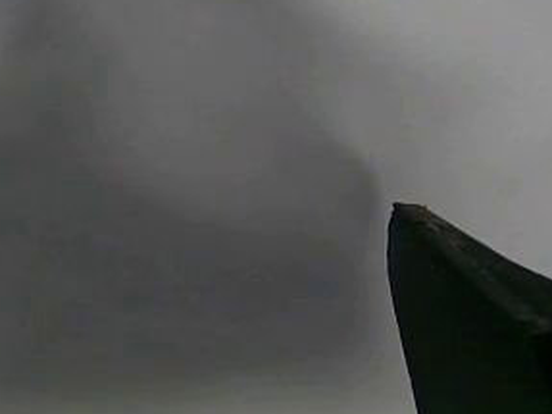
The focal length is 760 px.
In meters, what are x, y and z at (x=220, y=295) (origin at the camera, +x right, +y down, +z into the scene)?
(-0.013, 0.020, 0.173)

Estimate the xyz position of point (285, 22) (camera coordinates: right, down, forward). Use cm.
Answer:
(0.2, -3.7, 15.1)

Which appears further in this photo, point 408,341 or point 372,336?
point 372,336

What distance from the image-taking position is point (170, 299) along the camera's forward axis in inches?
6.75

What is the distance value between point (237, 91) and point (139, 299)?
5.2 cm

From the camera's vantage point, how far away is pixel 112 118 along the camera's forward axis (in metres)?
0.154

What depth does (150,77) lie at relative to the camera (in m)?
0.151

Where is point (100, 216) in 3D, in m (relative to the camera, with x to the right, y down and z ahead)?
(-0.038, 0.002, 0.162)

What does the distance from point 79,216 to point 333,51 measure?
2.53 inches

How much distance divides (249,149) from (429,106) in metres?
0.039

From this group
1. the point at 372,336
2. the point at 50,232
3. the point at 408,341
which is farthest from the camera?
the point at 372,336

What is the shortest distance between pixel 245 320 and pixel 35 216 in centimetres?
5.3

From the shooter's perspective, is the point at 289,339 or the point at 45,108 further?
the point at 289,339

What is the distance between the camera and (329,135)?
16.2cm

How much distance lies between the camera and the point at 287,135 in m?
0.160

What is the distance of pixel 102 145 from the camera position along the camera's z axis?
0.510 feet

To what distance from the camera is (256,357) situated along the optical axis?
18.0 centimetres

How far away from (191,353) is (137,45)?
0.073 m

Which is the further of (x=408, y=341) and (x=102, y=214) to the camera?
(x=102, y=214)

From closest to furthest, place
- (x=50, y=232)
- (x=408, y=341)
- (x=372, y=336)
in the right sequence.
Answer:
(x=408, y=341)
(x=50, y=232)
(x=372, y=336)

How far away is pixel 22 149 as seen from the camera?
15.3 cm

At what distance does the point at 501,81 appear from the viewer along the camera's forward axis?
0.163 metres
